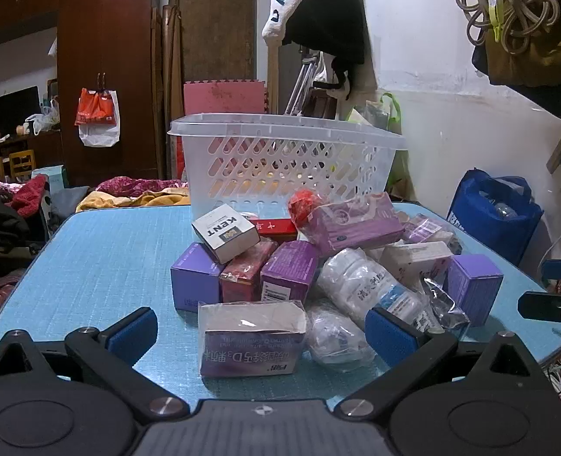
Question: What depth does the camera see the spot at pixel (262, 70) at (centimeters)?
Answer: 273.7 centimeters

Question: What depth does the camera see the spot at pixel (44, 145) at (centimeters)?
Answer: 199.1 centimeters

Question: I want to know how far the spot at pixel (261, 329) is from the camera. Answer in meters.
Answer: 0.179 meters

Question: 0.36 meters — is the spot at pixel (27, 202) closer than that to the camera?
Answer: no

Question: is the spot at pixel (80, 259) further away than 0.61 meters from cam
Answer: no

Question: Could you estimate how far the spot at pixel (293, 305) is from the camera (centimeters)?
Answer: 20.1 centimeters

